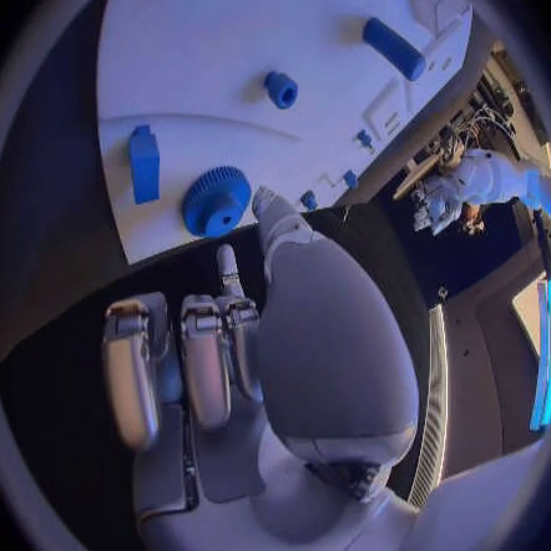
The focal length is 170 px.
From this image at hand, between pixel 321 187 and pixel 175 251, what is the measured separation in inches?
8.87

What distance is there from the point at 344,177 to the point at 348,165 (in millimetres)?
30

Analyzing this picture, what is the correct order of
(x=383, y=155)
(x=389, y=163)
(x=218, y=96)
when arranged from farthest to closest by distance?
(x=389, y=163) → (x=383, y=155) → (x=218, y=96)

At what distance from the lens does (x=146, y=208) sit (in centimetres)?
9.4

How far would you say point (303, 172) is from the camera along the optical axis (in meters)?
0.189

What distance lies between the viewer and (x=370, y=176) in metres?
0.368

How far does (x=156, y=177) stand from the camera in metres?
0.060

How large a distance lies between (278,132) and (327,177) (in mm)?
150

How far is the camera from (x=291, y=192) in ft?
0.703

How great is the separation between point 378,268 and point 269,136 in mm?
1429

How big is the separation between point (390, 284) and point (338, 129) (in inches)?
59.21

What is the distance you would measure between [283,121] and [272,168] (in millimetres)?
55

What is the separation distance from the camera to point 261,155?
0.417 feet

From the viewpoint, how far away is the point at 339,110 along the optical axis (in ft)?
0.397

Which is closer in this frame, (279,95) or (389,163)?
(279,95)

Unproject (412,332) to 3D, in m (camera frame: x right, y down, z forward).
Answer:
(1.287, 0.422, 1.240)

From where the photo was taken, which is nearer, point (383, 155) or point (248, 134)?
point (248, 134)

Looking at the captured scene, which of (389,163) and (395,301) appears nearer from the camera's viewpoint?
(389,163)

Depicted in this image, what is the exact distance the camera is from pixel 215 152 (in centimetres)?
9.8

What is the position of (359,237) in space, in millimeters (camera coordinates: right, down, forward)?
(679, -248, 1247)

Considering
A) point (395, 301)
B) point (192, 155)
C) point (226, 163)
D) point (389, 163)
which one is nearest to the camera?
point (192, 155)

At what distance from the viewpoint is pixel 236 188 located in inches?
4.86

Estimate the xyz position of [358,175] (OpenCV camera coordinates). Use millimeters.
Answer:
(175, -171, 308)
